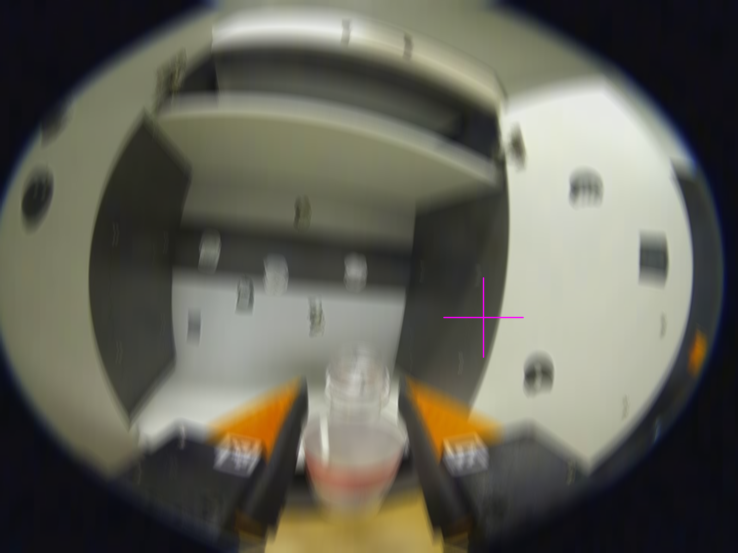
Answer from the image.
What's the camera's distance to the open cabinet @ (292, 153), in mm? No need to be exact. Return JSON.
{"answer_mm": 314}

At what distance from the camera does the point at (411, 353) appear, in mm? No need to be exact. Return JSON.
{"answer_mm": 473}

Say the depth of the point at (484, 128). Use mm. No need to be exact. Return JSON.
{"answer_mm": 321}

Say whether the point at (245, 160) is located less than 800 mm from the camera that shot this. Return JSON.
{"answer": true}

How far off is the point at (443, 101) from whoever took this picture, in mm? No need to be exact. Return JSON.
{"answer_mm": 305}

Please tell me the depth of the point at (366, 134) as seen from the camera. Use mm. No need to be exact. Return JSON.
{"answer_mm": 253}

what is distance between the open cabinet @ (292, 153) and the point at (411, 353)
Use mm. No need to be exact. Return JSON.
{"answer_mm": 465}

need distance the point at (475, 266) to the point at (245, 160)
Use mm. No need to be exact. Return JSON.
{"answer_mm": 420}

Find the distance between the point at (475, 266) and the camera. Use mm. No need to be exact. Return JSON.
{"answer_mm": 356}

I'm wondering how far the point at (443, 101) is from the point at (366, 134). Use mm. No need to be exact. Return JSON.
{"answer_mm": 205}

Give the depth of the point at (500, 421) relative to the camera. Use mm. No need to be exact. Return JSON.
{"answer_mm": 232}

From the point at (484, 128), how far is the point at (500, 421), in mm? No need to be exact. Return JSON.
{"answer_mm": 513}

